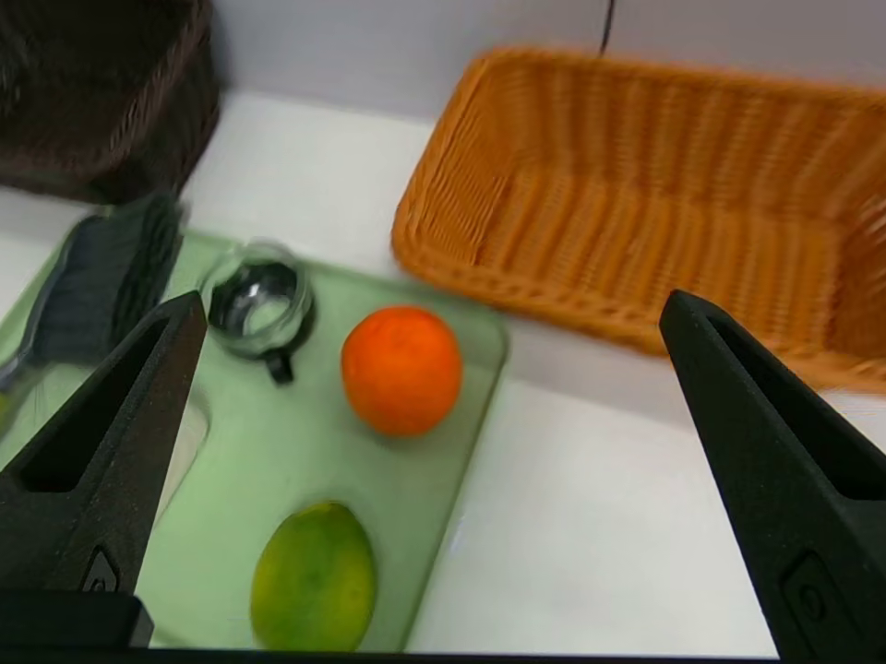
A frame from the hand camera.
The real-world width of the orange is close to 3 in.
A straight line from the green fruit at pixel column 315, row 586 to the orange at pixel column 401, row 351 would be 5 in long.
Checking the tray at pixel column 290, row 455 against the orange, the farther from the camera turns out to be the tray.
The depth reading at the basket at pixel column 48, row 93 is 24 in.
